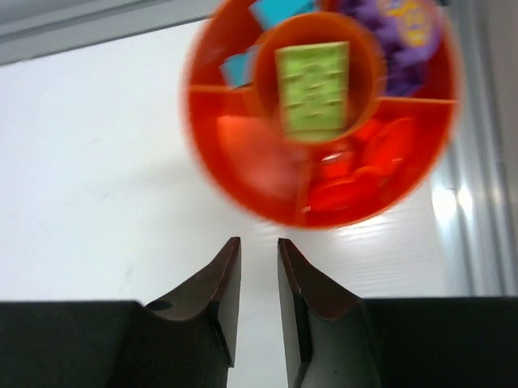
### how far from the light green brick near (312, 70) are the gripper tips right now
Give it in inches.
3.8 in

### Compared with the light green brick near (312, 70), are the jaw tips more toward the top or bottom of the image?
Bottom

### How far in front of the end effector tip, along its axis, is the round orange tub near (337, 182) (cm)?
5.6 cm

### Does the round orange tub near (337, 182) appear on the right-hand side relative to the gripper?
Yes

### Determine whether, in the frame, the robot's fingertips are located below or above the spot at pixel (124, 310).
Above

